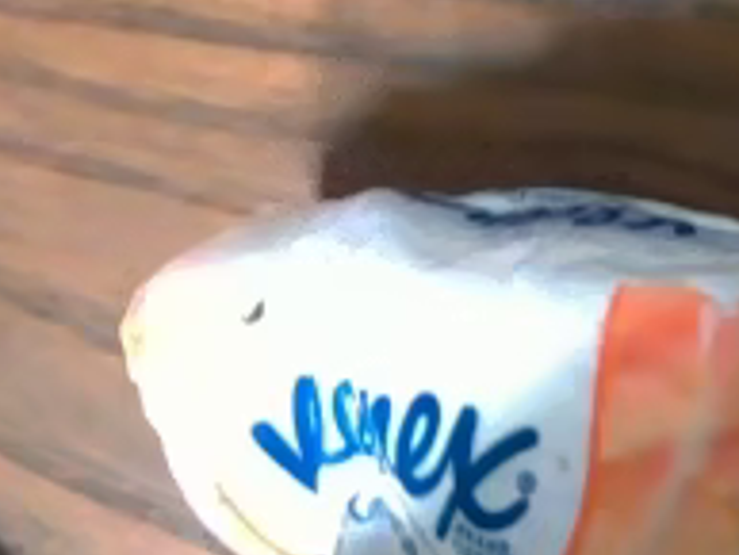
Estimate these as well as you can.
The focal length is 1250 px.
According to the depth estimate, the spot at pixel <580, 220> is 8.4cm from the camera.
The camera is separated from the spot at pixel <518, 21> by 9.6cm.
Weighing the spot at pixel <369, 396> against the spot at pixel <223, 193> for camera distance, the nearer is the spot at pixel <369, 396>.
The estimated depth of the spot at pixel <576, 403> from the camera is 6.9cm.
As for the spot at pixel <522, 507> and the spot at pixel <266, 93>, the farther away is the spot at pixel <266, 93>.
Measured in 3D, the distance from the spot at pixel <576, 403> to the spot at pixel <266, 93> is 5.1cm.
